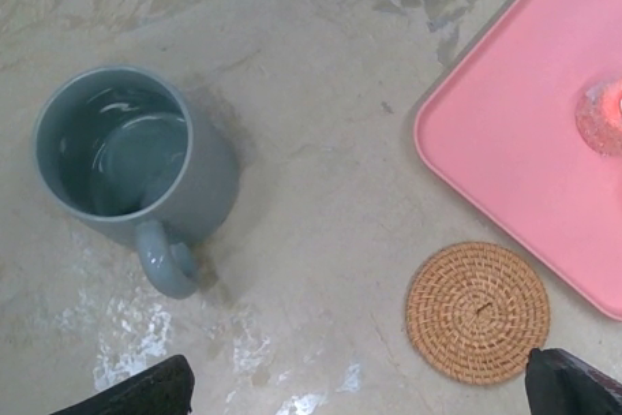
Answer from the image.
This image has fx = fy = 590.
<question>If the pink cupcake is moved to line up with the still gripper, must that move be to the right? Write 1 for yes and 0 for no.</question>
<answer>0</answer>
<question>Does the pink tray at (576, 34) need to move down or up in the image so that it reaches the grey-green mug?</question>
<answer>down</answer>
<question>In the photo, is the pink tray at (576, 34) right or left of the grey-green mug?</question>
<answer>right</answer>
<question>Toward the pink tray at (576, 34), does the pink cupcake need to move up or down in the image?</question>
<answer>up</answer>
